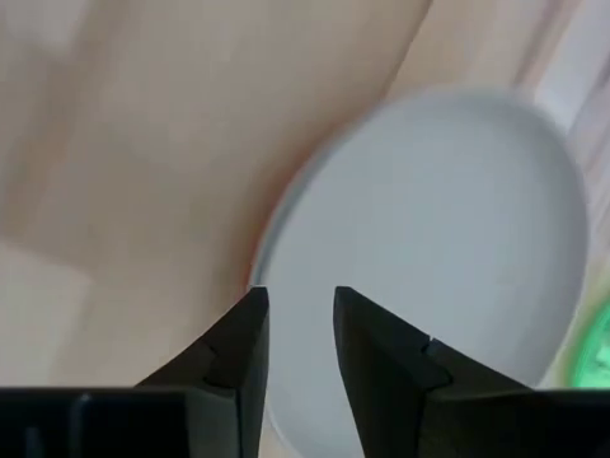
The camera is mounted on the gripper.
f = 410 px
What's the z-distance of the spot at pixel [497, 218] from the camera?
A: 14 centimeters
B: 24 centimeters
B
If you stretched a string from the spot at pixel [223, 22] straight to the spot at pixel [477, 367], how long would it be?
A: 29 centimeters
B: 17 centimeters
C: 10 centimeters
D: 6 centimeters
B
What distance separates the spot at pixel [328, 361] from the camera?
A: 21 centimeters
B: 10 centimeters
A
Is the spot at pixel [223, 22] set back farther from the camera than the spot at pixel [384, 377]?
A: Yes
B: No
A
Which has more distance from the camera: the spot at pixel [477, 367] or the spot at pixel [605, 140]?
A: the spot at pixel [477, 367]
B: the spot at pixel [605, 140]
B
